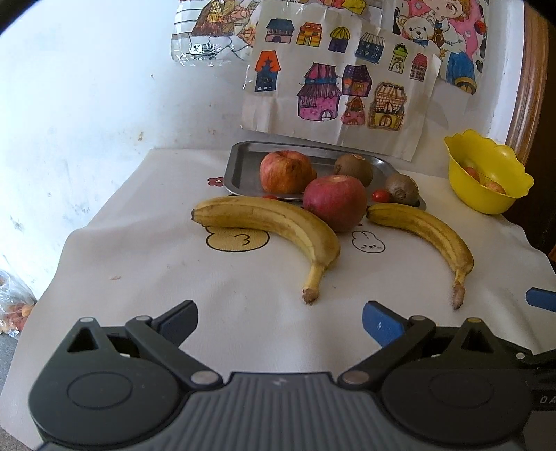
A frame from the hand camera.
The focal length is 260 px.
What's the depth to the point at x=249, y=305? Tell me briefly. From the viewpoint of this photo, the point at x=249, y=305 is 19.3 cm away.
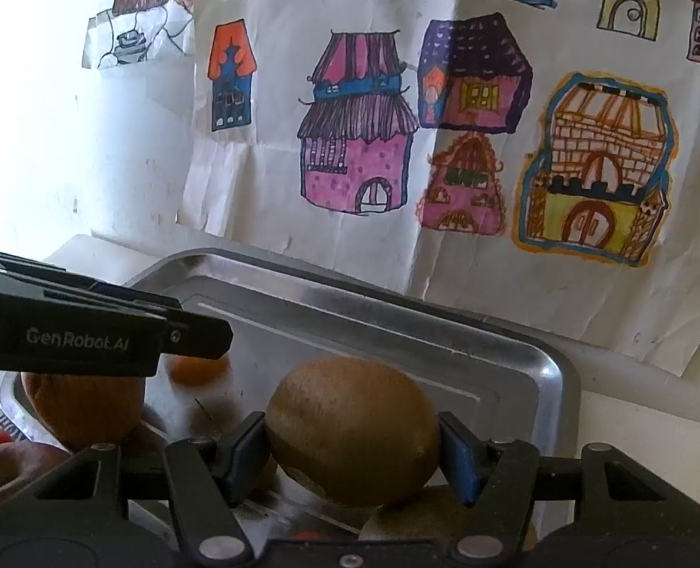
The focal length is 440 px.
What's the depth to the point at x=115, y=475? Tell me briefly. From the viewpoint of this photo, the point at x=115, y=475 is 7.0 cm away.
